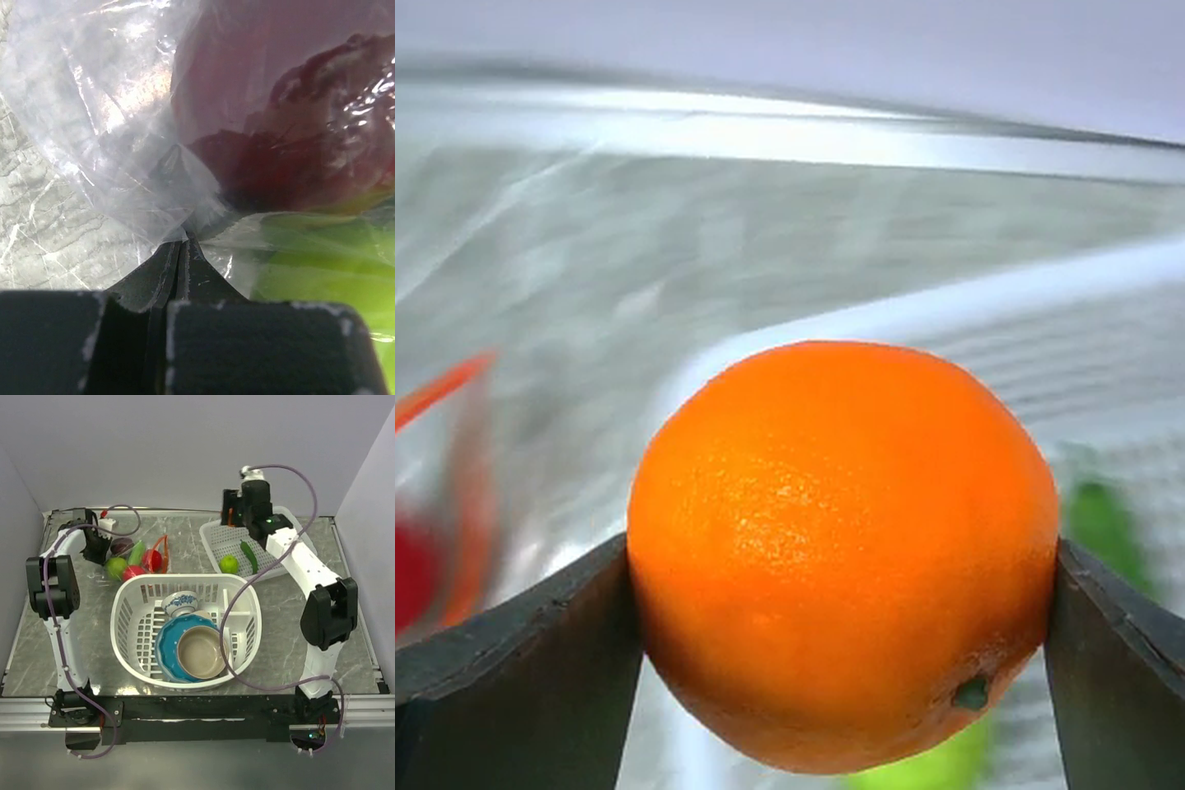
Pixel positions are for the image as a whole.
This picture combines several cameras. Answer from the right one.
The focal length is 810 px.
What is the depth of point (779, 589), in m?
0.115
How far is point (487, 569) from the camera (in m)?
0.402
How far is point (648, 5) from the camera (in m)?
0.407
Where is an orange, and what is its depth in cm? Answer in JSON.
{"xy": [836, 482], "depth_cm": 11.7}
